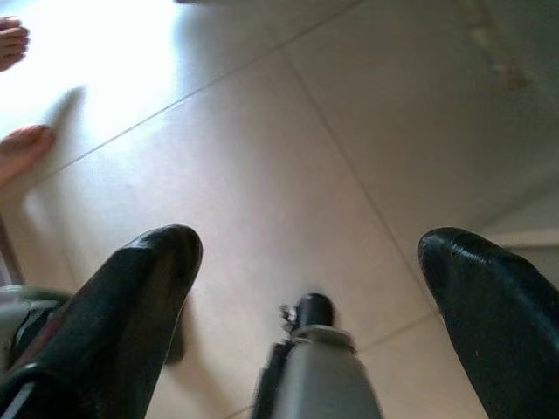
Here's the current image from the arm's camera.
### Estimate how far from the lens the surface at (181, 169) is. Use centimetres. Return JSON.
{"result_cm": 68.0}

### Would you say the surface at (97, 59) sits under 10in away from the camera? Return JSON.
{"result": false}

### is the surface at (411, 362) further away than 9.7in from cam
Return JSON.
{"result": true}

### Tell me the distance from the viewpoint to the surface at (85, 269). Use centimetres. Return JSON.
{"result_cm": 68.2}

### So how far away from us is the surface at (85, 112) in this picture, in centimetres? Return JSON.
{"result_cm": 72.2}

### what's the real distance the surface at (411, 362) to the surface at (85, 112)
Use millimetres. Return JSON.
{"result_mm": 793}

